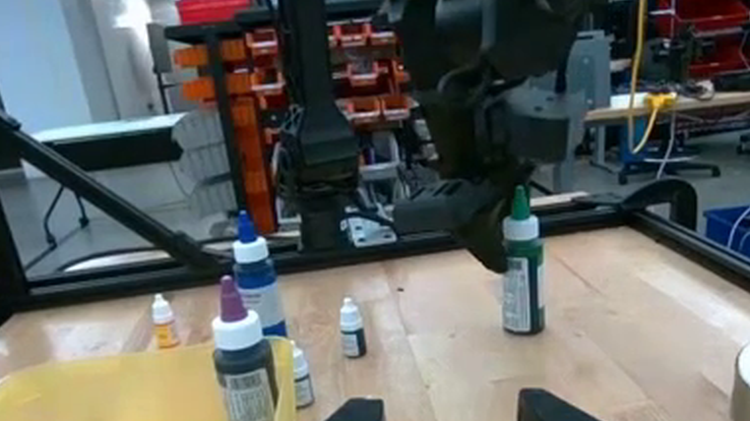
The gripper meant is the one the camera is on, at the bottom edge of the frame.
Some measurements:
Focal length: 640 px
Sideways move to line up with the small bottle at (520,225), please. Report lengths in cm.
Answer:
Estimate: 9.1 cm to the right.
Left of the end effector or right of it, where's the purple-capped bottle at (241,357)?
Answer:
That's left.
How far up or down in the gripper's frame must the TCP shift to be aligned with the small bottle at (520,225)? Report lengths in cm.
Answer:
The up/down offset of the small bottle at (520,225) from the tool axis, in the end effector's frame, is 6.2 cm down.
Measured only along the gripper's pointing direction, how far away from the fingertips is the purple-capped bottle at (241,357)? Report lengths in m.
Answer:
Looks like 0.223 m.
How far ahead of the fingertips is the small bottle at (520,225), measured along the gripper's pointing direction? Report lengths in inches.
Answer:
That'd be 15.6 in.
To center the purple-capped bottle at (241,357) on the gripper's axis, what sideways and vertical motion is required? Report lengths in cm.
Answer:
The gripper should go 9.5 cm to the left and 9.5 cm down.
